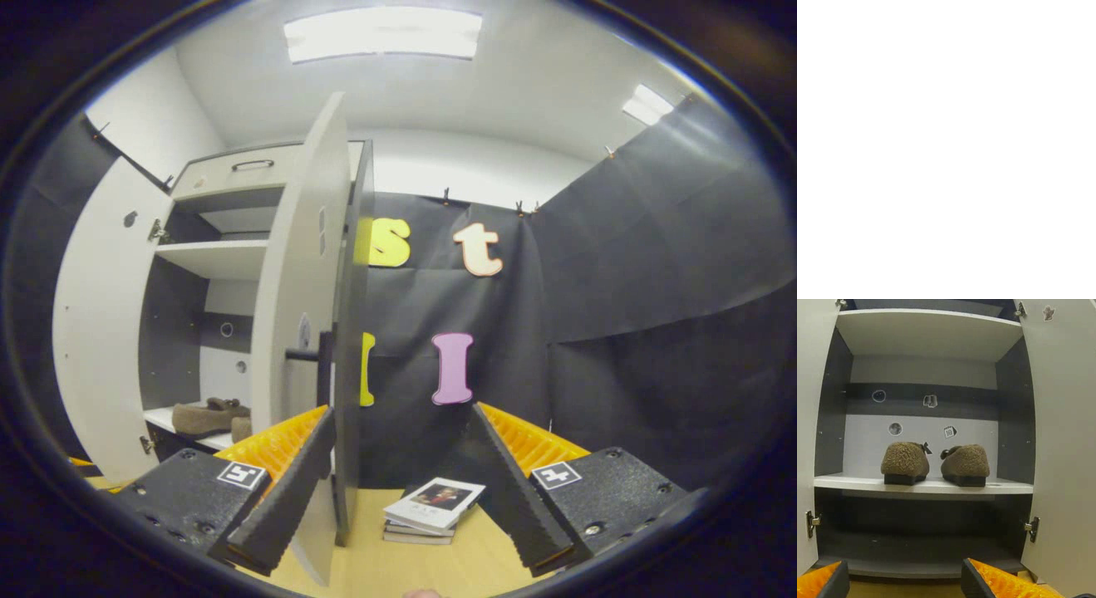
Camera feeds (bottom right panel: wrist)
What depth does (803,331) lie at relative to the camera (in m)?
0.31

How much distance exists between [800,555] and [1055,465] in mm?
526

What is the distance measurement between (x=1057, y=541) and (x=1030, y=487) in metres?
0.15

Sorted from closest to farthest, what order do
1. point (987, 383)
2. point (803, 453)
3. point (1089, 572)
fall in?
point (1089, 572), point (803, 453), point (987, 383)

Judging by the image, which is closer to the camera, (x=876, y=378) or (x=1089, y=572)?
(x=1089, y=572)

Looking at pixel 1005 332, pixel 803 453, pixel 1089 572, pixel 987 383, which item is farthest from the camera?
pixel 987 383

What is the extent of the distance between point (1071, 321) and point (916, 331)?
387mm

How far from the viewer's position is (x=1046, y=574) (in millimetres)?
368

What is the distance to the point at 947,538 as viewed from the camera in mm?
654

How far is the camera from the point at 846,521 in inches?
26.72

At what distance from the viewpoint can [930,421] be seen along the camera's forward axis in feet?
2.35

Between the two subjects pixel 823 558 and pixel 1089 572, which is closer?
pixel 1089 572

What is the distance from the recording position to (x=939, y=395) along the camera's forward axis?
716 millimetres

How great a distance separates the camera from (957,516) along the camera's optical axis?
725mm

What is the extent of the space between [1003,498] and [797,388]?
0.61 meters

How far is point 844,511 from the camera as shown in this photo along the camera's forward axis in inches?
26.28

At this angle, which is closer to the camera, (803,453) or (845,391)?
(803,453)

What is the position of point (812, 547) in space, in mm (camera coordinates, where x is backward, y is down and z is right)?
(-388, 239, -281)

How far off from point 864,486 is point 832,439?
239mm

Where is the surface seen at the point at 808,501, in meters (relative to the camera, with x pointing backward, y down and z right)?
(-0.394, 0.121, -0.278)

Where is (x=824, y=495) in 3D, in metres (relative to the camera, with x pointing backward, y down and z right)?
(-0.495, 0.131, -0.295)

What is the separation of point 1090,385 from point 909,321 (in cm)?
43.3

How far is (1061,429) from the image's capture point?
39.5 centimetres
